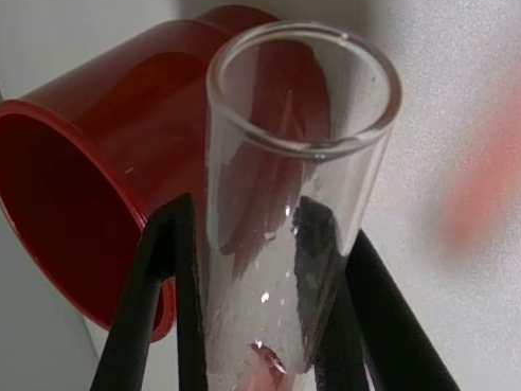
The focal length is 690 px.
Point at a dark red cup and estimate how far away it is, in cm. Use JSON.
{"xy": [95, 144], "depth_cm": 16.9}
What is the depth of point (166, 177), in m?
0.175
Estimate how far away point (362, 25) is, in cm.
20.2
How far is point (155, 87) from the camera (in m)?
0.188
